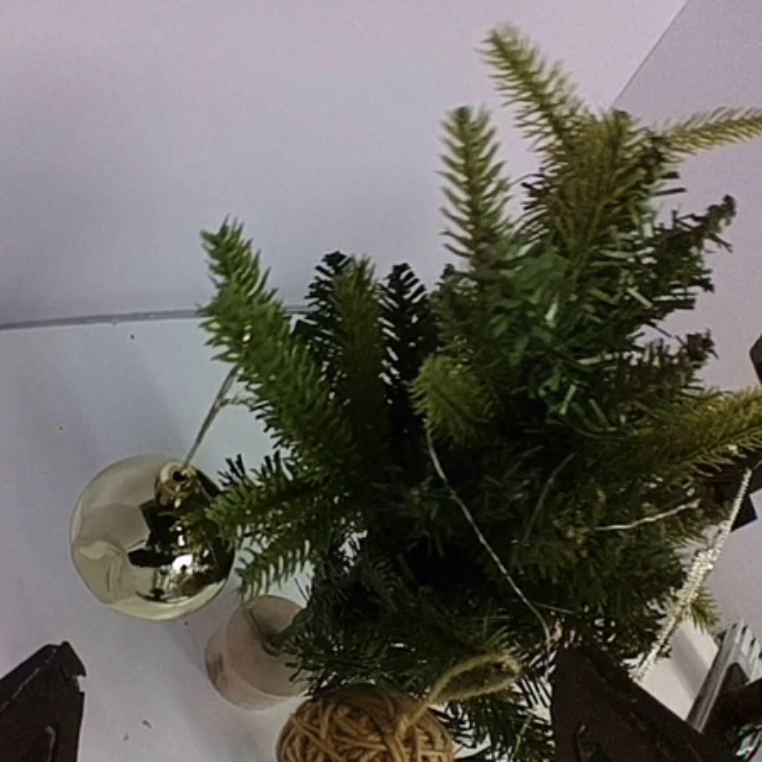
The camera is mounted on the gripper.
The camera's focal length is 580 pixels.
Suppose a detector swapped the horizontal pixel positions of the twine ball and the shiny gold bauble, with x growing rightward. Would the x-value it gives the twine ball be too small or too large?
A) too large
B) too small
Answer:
B)
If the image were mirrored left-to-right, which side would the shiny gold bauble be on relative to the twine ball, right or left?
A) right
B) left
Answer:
A)
